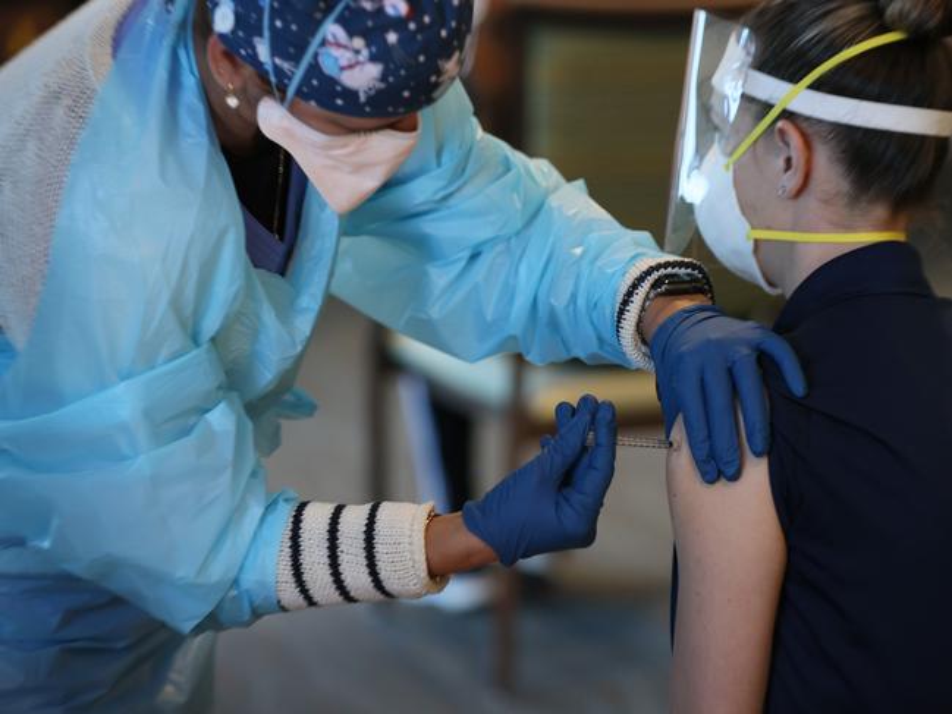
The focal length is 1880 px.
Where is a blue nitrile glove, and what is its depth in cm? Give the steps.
Location: (715, 380)
Endpoints: (704, 305), (735, 478)
Size in pixels = √((735 − 704)² + (478 − 305)²) = 176 px
Physical size ≈ 15.8 cm
Depth = focal length × physical size ÷ size in pixels = 1880 × 15.8 ÷ 176 = 168.8 cm
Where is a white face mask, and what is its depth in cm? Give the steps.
Location: (338, 156)
Endpoints: (258, 125), (393, 173)
Size in pixels = √((393 − 258)² + (173 − 125)²) = 143 px
Physical size ≈ 13.5 cm
Depth = focal length × physical size ÷ size in pixels = 1880 × 13.5 ÷ 143 = 177.5 cm
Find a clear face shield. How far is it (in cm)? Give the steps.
Location: (706, 116)
Endpoints: (676, 251), (726, 22)
Size in pixels = √((726 − 676)² + (251 − 22)²) = 234 px
Physical size ≈ 23.9 cm
Depth = focal length × physical size ÷ size in pixels = 1880 × 23.9 ÷ 234 = 192.0 cm
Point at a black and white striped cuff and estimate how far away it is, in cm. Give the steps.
Location: (354, 554)
Endpoints: (277, 563), (424, 546)
Size in pixels = √((424 − 277)² + (563 − 546)²) = 148 px
Physical size ≈ 13.8 cm
Depth = focal length × physical size ÷ size in pixels = 1880 × 13.8 ÷ 148 = 175.3 cm
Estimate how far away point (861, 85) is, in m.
1.694
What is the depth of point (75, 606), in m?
1.839
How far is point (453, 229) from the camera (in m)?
2.017
